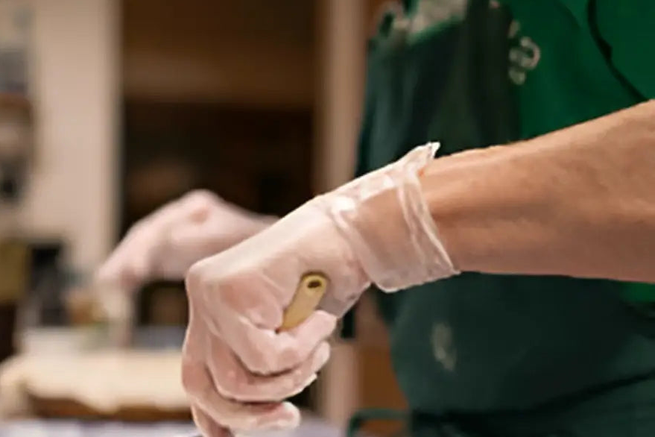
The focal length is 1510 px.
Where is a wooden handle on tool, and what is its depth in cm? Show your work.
Location: (305, 300)
Opposite edges: (278, 331), (323, 274)
Apparent span = √((323 - 278)² + (331 - 274)²) = 73 px
Physical span ≈ 3.8 cm
Depth = focal length × physical span / apparent span = 1510 × 3.8 / 73 = 78.6 cm
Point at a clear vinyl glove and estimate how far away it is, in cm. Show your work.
Location: (271, 279)
Opposite edges: (191, 402), (437, 147)
Apparent span = √((437 - 191)² + (402 - 147)²) = 354 px
Physical span ≈ 18.2 cm
Depth = focal length × physical span / apparent span = 1510 × 18.2 / 354 = 77.6 cm
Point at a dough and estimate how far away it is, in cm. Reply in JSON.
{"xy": [95, 379], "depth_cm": 143.0}
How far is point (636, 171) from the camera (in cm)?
70.8
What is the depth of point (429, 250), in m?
0.754
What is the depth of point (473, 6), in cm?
94.8
